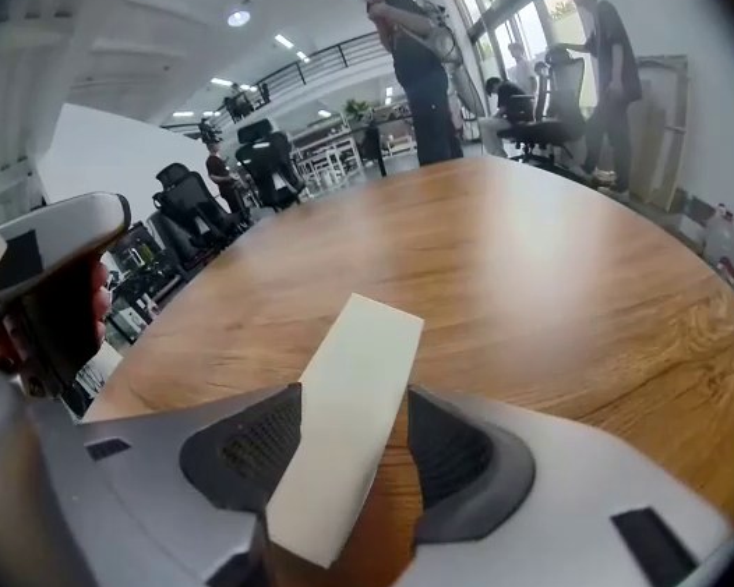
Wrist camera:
Operator: What's the camera's distance to point (289,222) in metres? Tell me briefly.
Robot: Looks like 0.635 meters.
Operator: How far does point (203,212) lie from the point of view of this shot in metres? Tell me briefly.
Robot: 1.461 meters, roughly.
Operator: Nearer to camera: point (415,179), or point (398,462)? Answer in a sentence.
Robot: The closer one is point (398,462).
